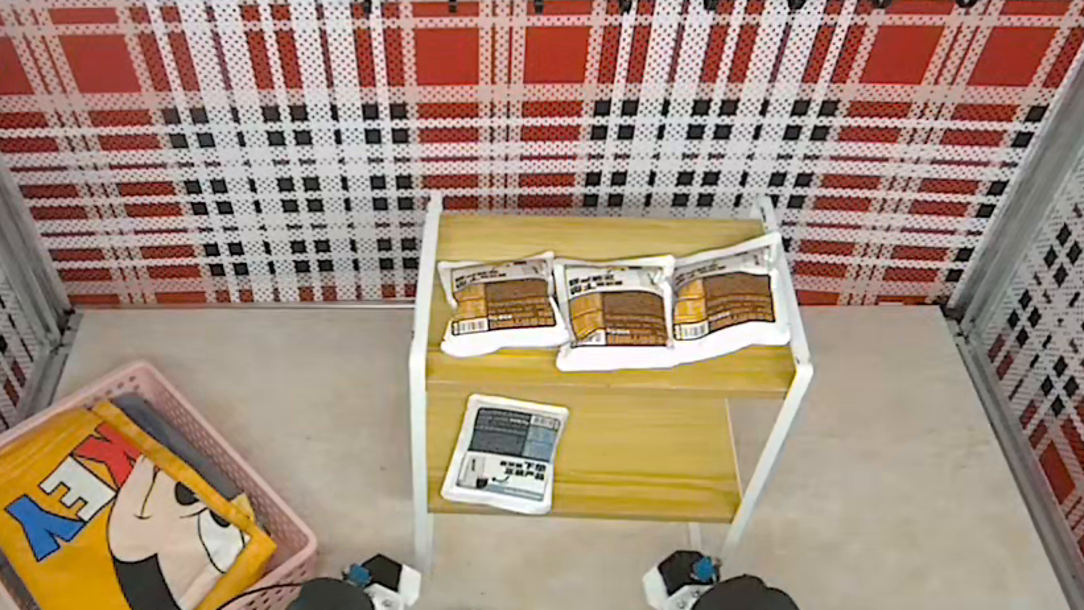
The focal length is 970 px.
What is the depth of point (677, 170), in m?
1.142
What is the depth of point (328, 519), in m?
1.092
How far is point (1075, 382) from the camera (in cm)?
108.1
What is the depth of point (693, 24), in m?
0.991
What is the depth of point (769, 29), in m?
0.995
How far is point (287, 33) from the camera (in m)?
0.990
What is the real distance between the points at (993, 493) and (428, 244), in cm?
71.0
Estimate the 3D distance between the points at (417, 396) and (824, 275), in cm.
73.7
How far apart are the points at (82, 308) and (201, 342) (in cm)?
16.9
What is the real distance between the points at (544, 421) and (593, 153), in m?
0.389
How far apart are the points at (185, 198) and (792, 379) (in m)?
0.773
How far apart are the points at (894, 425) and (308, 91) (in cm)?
76.4
